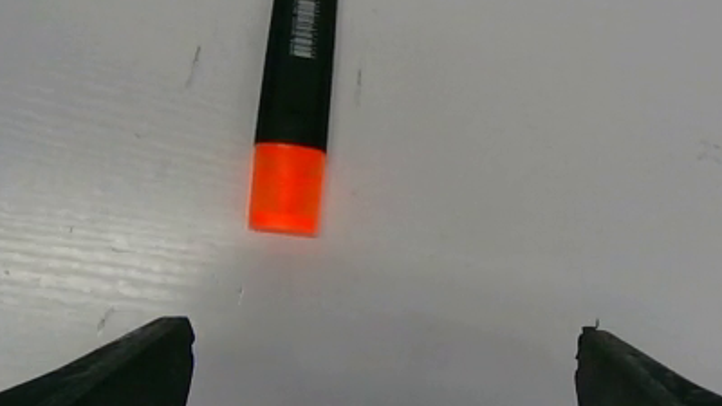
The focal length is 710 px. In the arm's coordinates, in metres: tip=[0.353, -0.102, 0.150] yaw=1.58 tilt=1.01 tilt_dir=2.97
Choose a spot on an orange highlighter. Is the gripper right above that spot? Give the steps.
Orange highlighter: pixel (295, 100)
Spot straight below the gripper: (299, 337)
Error right in the picture: about -0.006 m
Error up in the picture: about 0.089 m
Picture right, in the arm's axes = (cos(yaw), sin(yaw)) = (cos(1.58), sin(1.58)) = (-0.009, 1.000)
Picture up, in the arm's axes = (-sin(yaw), cos(yaw)) = (-1.000, -0.009)
Move = error right * picture right + error up * picture up = -0.006 * (-0.009, 1.000) + 0.089 * (-1.000, -0.009) = (-0.089, -0.007) m
Target = tip + move = (0.353, -0.102) + (-0.089, -0.007) = (0.264, -0.109) m
Length of the move = sqrt((-0.089)^2 + (-0.007)^2) = 0.089 m
Lined up (within 0.02 m)? 0.089 >= 0.02, so no
